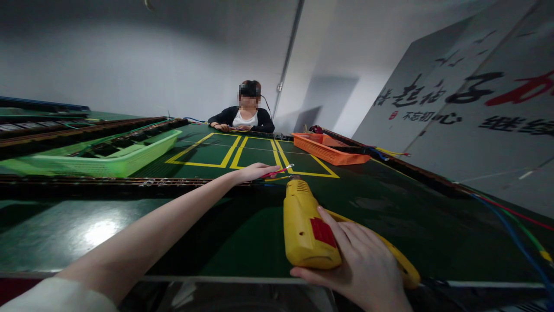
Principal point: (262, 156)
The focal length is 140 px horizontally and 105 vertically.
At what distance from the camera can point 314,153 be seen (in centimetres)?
71.5

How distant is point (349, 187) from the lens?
44.8cm

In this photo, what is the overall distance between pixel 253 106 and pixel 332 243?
4.241ft

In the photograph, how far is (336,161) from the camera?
619mm

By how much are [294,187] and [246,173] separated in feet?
0.379

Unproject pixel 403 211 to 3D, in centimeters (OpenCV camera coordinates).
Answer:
(37.0, 19.1, 36.4)

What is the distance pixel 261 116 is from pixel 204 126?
0.528 metres

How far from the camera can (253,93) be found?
1.175 metres

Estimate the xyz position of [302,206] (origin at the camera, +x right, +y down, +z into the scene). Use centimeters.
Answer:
(7.0, 11.6, 24.1)

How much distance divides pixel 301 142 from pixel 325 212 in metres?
0.627

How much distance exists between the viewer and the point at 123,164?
32.4 centimetres

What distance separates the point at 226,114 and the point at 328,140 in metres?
0.884

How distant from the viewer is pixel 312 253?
16.7cm

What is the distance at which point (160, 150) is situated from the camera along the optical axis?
454 millimetres

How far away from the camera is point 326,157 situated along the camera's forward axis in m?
0.664

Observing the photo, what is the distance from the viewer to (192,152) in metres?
0.573

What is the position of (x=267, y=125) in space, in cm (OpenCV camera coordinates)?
(4.9, -38.1, 127.3)
